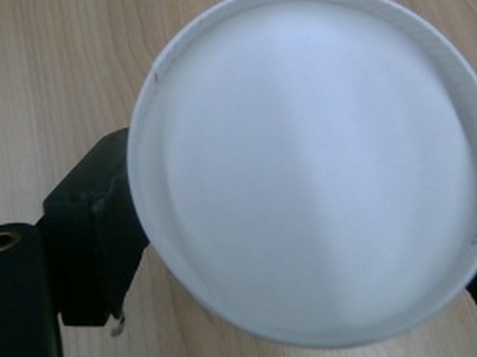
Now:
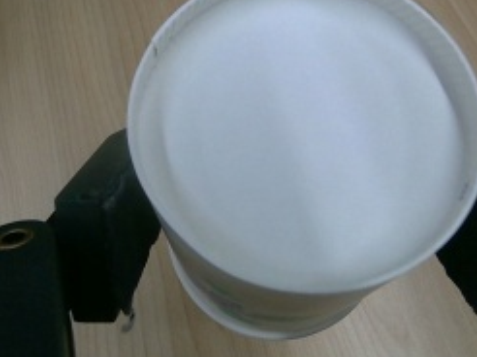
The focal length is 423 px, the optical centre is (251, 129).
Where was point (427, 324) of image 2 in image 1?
[430, 323]
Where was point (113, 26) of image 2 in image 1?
out of view
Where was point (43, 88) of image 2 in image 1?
[22, 51]
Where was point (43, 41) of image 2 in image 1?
out of view
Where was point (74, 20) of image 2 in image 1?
out of view
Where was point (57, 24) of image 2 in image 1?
out of view
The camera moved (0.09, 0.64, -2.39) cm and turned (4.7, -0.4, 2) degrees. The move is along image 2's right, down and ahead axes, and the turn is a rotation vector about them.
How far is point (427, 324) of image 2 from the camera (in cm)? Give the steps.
Same point in image 1: (430, 323)
Lens distortion: small
Corrected for the turn = (430, 323) rotated by (-4.7, 0.4, -2) degrees = (449, 361)
Parallax in y = 361 - 324 = 37 px
Pixels from centre = 361 - 129 = 232 px
Depth = (focal length · move down - pixels from centre · move ahead) / parallax = (423 · 0.64 - 232 · (-2.39)) / 37 = (270.72 - (-554.48)) / 37 = 825.2 / 37 = 22.3 cm
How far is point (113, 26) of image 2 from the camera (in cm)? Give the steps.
Same point in image 1: out of view, so can't triangulate
Depth ≈ 31.0 cm
